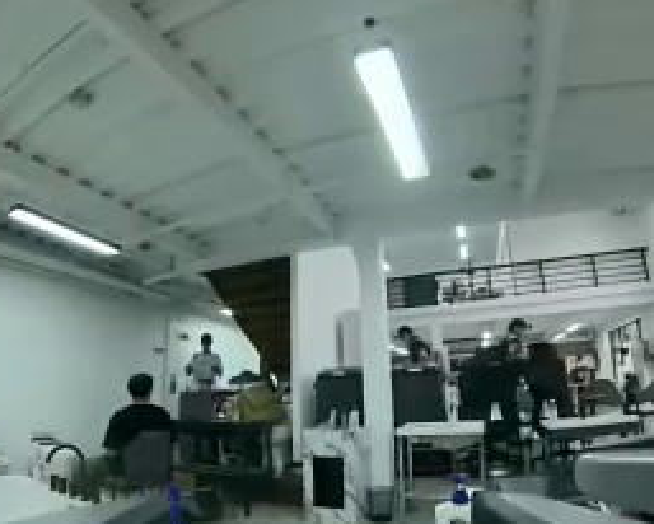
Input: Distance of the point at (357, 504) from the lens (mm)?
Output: ~2958 millimetres
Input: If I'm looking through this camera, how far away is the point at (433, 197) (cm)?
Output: ~398.5 centimetres
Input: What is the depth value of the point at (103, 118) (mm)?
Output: ~2554 millimetres
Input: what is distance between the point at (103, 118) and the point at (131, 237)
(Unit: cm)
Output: ~155.1 centimetres
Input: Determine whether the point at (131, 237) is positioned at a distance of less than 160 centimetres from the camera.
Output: no
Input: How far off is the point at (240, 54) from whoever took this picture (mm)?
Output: ~2194 millimetres
